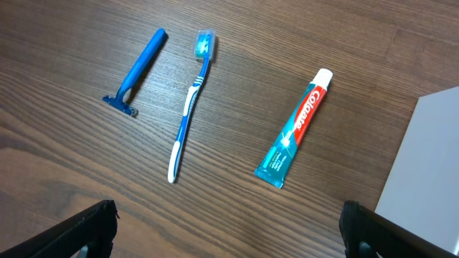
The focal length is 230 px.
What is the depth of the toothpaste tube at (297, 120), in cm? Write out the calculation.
Physical size ≈ 14.2 cm
Edges: (267, 180), (323, 69)
Apparent size = √((323 - 267)² + (180 - 69)²) = 124 px
Distance from the camera = focal length × physical size / apparent size = 230 × 14.2 / 124 = 26.3 cm
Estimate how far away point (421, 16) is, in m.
0.282
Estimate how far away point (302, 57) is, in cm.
28.4
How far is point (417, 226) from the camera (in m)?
0.197
